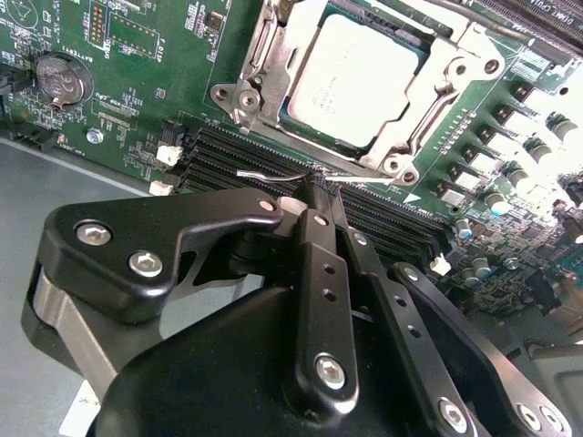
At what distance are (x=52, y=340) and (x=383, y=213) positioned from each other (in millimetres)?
149

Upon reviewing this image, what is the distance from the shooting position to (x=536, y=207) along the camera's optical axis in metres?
0.18

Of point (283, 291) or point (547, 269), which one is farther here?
point (547, 269)

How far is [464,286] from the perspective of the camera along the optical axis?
214 millimetres

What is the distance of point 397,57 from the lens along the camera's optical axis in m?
0.13

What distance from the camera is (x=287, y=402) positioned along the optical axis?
63 mm

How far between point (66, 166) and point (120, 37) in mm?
73

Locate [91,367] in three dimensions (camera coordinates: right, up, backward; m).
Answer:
(-0.037, -0.028, -0.066)

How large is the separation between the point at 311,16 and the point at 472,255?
15.0 cm

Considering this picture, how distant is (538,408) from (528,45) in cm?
12.4

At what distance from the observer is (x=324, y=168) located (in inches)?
6.83

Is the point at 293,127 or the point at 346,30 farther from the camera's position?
the point at 293,127

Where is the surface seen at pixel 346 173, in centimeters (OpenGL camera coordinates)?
(2.7, 2.1, -17.5)

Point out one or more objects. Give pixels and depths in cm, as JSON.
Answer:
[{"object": "thin silver rod", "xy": [280, 178], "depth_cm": 17.4}, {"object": "cpu cover", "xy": [437, 91], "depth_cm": 14.4}, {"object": "round silver battery", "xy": [63, 76], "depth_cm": 15.3}]

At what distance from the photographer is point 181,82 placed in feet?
0.51

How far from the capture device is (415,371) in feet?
0.23

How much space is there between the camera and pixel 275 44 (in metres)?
0.14

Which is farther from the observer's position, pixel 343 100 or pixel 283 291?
pixel 343 100
